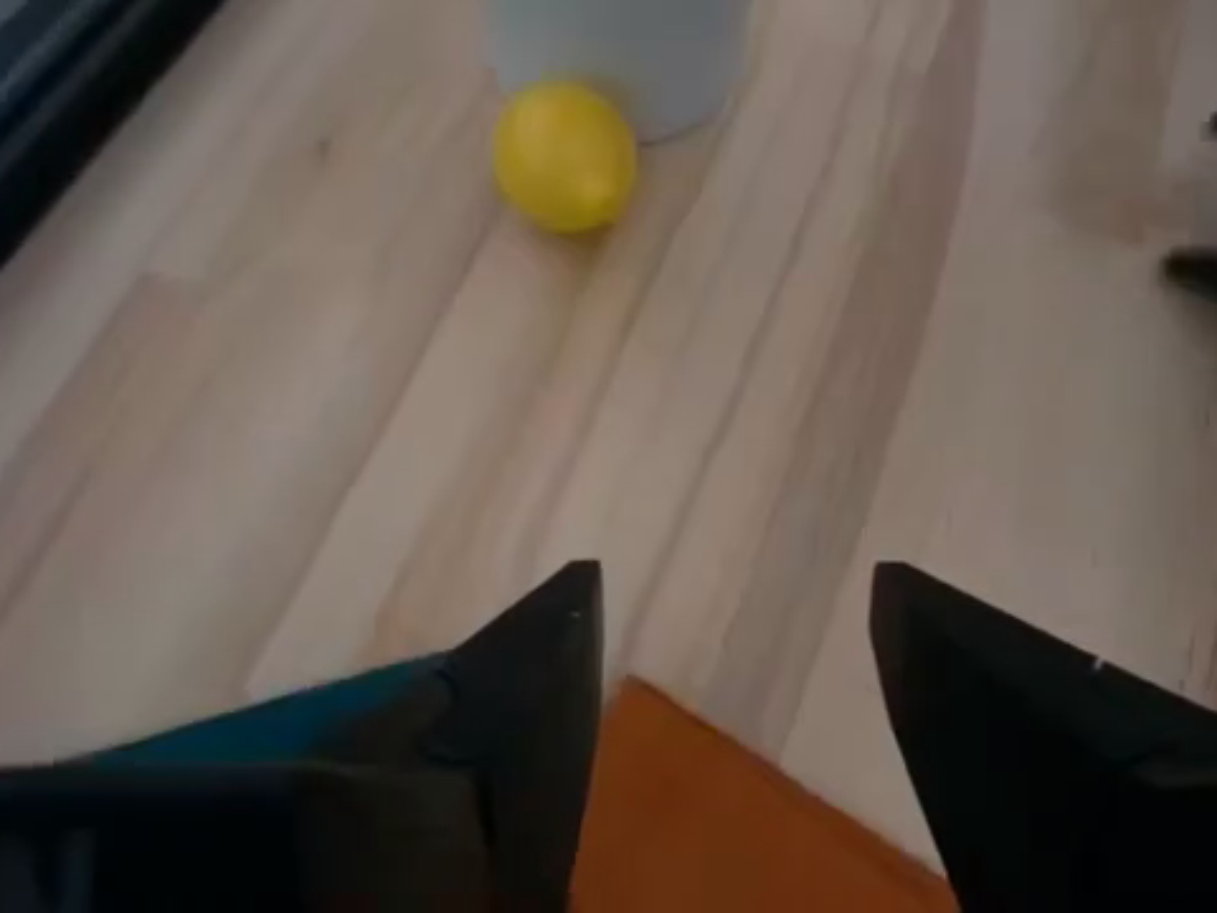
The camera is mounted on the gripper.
The depth of the lemon is 25 cm.
The lemon is roughly 4 cm across.
